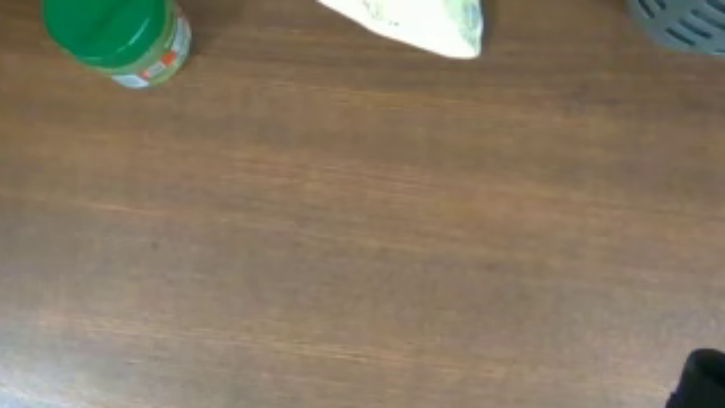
<question>What's the depth to pixel (463, 71)?
[a] 46.6 centimeters [b] 23.8 centimeters</question>
<answer>[a]</answer>
<question>I want to know how far pixel (128, 313) is from the camera.
[a] 131.3 centimeters [b] 46.9 centimeters [c] 78.4 centimeters</question>
<answer>[b]</answer>
<question>Is pixel (452, 55) less than 110 centimeters out from the lens?
[a] No [b] Yes</question>
<answer>[b]</answer>
<question>What's the z-distance of pixel (669, 149) from the camera?
[a] 30.7 centimeters [b] 45.8 centimeters</question>
<answer>[b]</answer>
<question>Tell me the distance from the viewpoint to pixel (580, 361).
[a] 31.0 centimeters [b] 66.7 centimeters [c] 45.5 centimeters</question>
<answer>[c]</answer>
<question>Pixel (452, 206) — depth?
[a] 46.2 centimeters [b] 78.9 centimeters</question>
<answer>[a]</answer>
<question>Pixel (402, 254) — depth?
[a] 21.5 centimeters [b] 99.5 centimeters [c] 10.0 centimeters [d] 46.2 centimeters</question>
<answer>[d]</answer>
